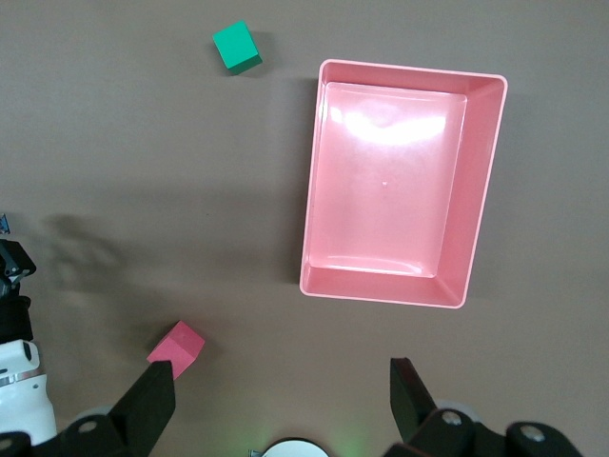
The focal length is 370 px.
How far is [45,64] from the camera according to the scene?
565 millimetres

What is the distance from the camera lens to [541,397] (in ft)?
2.212

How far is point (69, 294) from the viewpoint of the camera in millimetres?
652

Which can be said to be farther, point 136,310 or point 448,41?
point 136,310

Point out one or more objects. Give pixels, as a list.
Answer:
- pink tray (314, 190)

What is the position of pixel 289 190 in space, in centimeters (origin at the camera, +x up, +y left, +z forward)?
(6.4, 2.7, 60.0)

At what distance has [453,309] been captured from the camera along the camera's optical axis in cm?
63.9

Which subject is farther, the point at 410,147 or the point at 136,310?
the point at 136,310

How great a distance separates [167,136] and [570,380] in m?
0.823

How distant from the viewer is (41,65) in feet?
1.854

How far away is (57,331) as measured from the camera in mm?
670

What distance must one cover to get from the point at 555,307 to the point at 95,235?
80.2cm

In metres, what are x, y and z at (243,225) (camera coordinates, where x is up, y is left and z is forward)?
(0.008, 0.106, 0.615)

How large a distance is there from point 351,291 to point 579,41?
1.636 ft

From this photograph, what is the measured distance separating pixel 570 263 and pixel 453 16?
0.441m

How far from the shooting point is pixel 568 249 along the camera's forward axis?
0.609m

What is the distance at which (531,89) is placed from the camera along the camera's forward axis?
1.817ft

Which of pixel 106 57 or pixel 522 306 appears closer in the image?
pixel 106 57
